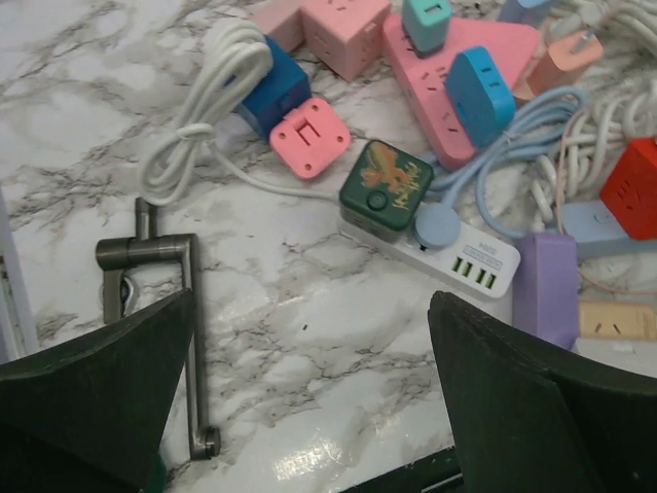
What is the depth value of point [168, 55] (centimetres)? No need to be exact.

42 centimetres

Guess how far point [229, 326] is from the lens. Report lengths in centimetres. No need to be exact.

37 centimetres

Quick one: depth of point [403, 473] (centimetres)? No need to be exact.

34 centimetres

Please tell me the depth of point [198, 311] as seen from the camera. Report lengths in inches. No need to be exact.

14 inches

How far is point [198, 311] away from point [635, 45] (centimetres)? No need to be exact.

50 centimetres

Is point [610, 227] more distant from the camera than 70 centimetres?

No

